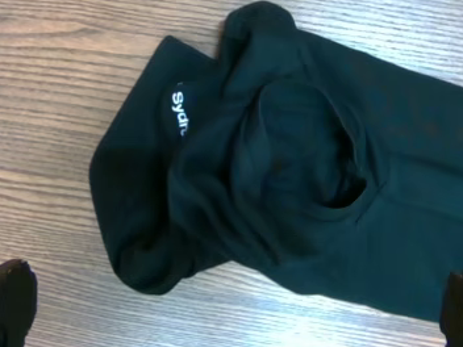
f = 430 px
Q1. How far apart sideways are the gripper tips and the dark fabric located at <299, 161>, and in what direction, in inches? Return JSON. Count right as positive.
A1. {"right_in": 1.7}

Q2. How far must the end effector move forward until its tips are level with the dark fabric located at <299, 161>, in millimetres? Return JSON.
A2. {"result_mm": 213}

